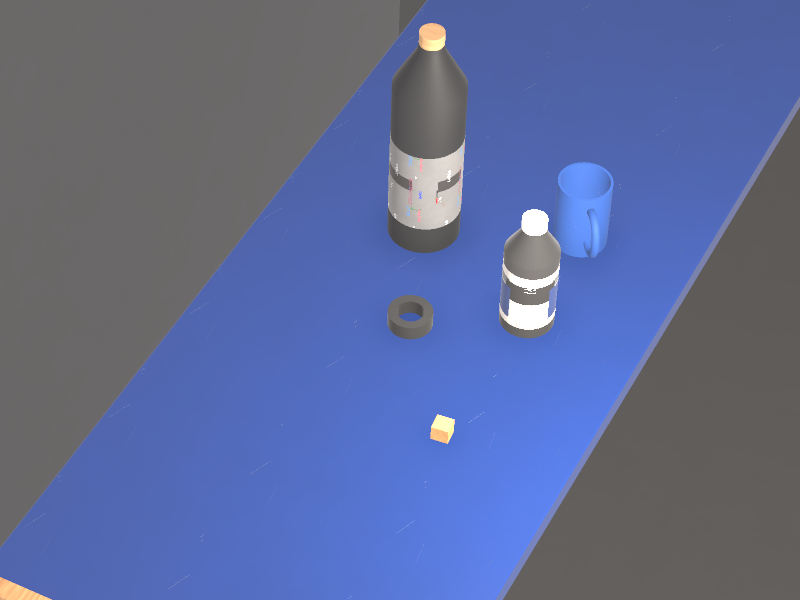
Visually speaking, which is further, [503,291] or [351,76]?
[351,76]

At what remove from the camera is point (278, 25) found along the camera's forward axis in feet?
12.935

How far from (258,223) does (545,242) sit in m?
0.396

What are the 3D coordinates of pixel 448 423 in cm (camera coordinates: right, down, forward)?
(5.4, 13.9, 304.6)

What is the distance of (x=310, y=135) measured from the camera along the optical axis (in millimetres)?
4222

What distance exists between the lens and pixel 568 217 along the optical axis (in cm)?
322.2

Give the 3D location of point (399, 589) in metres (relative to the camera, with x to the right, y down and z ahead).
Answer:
(-0.001, 0.310, 2.908)

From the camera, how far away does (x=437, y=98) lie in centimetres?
308.9

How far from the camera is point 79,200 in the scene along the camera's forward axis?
352.6cm

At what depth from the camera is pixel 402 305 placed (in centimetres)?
317.8

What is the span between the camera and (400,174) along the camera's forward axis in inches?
125.34

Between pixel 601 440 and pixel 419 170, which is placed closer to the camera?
pixel 419 170

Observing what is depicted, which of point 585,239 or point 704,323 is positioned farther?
point 704,323

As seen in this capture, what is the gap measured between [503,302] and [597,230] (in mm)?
145

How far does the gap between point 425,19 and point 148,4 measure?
36.2 centimetres

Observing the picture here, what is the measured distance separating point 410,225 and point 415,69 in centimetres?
22.7

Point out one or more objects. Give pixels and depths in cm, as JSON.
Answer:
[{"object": "mug", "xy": [583, 209], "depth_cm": 320.4}, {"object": "cube", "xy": [442, 429], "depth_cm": 304.0}]

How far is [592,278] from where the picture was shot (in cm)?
323.8
